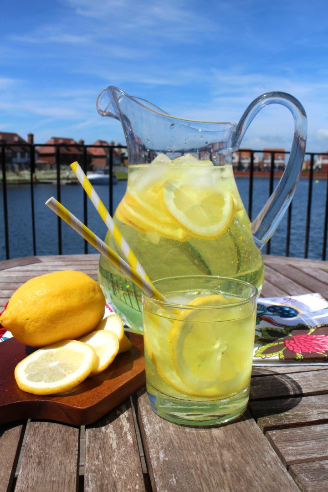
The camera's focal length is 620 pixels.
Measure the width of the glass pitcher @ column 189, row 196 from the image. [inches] approx. 8.3in
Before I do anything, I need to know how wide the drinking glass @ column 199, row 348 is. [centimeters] approx. 7.8cm
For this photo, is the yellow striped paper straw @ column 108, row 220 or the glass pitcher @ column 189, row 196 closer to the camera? the yellow striped paper straw
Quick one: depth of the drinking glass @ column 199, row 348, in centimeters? approx. 44.0cm
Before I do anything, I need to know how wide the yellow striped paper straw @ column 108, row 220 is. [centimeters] approx. 0.6cm
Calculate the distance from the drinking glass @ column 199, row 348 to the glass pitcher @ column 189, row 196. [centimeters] approx. 18.0cm
